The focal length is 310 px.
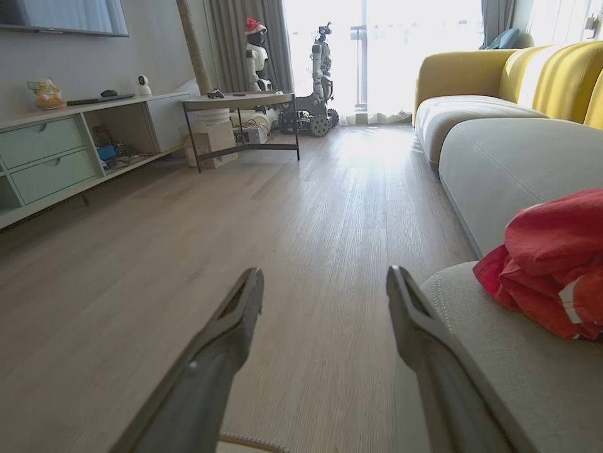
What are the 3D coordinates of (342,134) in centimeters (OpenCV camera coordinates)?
(42.2, -94.7, 322.7)

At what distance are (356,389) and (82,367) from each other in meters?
0.68

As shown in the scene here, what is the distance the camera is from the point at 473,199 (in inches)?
37.47

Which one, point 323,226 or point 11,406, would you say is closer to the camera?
point 11,406

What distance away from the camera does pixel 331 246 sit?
3.969 ft

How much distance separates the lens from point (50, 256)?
1372 millimetres

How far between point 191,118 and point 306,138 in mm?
1263

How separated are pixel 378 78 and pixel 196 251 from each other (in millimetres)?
3103

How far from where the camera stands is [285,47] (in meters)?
3.37

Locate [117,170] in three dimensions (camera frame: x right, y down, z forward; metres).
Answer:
(-1.062, -0.325, 1.868)

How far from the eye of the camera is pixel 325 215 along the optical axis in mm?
1469

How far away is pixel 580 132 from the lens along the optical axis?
3.230ft

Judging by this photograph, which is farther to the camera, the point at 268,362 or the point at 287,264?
the point at 287,264

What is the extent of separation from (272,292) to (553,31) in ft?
9.13

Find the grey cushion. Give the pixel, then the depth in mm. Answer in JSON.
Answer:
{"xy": [518, 377], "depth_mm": 263}

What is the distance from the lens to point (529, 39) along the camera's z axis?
97.22 inches

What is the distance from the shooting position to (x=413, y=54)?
328.6cm
